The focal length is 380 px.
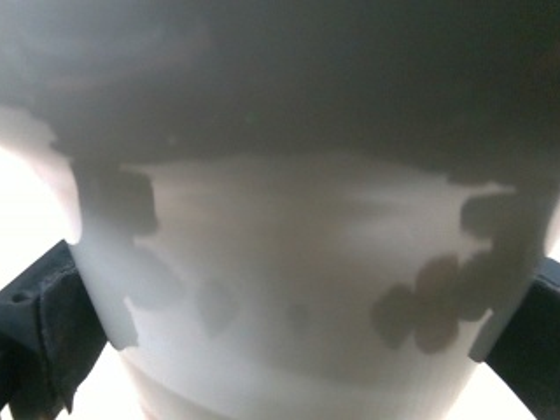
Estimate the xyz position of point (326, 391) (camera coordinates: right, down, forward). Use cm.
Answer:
(0.8, 3.1, 6.5)

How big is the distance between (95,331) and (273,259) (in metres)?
0.05

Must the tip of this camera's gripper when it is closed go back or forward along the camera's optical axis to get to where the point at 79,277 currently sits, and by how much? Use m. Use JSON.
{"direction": "back", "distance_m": 0.042}

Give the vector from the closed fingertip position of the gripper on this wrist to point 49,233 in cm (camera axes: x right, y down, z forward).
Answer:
(-17.6, 1.2, 16.6)

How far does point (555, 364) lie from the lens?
0.230 ft

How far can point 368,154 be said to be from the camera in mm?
45

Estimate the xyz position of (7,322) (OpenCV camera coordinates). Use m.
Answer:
(-0.045, 0.019, 0.059)

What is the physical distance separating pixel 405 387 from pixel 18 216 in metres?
0.33

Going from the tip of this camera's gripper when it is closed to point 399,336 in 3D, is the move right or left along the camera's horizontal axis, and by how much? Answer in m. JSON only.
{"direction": "right", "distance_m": 0.020}

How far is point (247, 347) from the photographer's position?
0.06 meters

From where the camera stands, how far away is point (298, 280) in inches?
2.12

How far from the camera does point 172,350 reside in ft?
0.21

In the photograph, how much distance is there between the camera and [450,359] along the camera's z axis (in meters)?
0.07

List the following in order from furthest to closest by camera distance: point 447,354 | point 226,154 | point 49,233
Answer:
point 49,233, point 447,354, point 226,154

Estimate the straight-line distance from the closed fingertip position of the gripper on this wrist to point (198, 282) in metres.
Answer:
0.06

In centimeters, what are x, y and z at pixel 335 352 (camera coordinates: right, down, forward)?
(0.9, 2.2, 6.1)

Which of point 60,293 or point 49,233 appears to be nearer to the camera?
point 60,293

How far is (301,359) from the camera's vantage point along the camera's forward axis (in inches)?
2.40

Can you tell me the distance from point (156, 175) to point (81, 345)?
1.76 inches

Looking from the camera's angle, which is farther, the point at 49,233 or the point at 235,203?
the point at 49,233

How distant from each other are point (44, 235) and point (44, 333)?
258mm

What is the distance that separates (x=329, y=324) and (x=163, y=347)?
29 millimetres

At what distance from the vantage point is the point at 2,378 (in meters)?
0.06

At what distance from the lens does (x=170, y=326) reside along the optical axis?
2.38 inches

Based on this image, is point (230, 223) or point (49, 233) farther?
point (49, 233)

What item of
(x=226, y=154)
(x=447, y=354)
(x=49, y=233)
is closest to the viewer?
(x=226, y=154)
